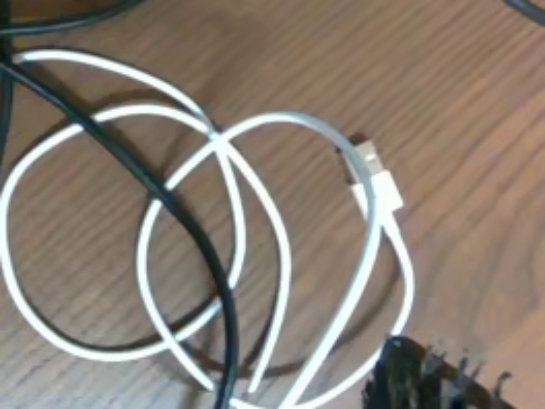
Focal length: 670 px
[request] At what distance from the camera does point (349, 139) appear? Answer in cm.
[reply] 25.1 centimetres
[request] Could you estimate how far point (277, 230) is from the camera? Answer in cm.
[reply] 24.1 centimetres
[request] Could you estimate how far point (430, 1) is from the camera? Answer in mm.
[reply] 260 millimetres
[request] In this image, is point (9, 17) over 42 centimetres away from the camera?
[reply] Nope
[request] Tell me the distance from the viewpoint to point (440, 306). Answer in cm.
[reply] 26.3 centimetres
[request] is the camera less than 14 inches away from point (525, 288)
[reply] Yep
